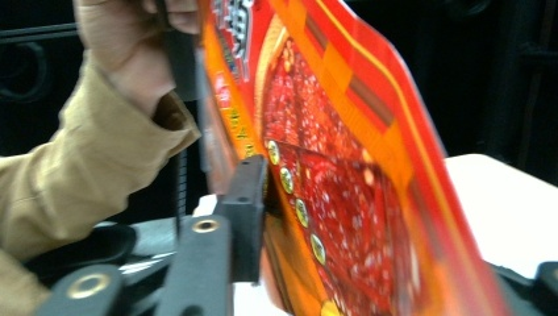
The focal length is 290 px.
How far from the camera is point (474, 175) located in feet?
1.610

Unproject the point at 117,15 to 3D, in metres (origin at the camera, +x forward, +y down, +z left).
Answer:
(0.211, -0.106, 0.119)

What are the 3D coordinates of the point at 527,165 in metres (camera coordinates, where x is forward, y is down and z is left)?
(1.282, 0.033, -1.123)

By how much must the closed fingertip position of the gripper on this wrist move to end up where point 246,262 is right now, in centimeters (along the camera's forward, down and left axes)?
(-3.3, 2.3, 1.8)

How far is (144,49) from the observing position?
23.7 centimetres

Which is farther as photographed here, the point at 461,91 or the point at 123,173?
the point at 461,91

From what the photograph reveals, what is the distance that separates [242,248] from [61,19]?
4.263 ft

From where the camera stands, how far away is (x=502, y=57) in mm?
1163

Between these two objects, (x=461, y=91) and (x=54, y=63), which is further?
(x=461, y=91)

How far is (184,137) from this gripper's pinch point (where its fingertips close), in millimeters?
241

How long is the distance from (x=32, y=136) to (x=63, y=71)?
0.315m

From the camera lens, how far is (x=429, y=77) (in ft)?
4.050

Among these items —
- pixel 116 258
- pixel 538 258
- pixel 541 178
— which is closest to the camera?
pixel 538 258

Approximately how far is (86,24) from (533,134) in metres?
1.596

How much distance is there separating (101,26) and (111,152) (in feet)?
0.422

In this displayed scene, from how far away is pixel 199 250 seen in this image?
0.203ft

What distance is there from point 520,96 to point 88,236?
1.549 metres

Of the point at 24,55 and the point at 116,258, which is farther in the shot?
the point at 24,55

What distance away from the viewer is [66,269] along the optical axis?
35.9 centimetres

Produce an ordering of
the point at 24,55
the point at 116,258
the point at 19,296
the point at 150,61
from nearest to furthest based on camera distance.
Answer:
the point at 150,61 < the point at 19,296 < the point at 116,258 < the point at 24,55

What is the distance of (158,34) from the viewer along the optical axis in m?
0.233

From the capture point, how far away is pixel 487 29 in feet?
3.846

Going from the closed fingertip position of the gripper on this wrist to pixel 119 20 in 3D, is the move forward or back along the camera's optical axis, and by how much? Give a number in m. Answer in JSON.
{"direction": "forward", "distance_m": 0.101}

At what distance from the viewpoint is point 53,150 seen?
0.311 meters

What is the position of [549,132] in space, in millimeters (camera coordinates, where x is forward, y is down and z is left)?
(1188, -107, -1132)

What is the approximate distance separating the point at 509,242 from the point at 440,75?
1.095 meters

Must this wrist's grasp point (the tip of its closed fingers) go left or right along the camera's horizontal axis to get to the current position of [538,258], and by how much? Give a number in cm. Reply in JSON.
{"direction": "right", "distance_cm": 28.1}
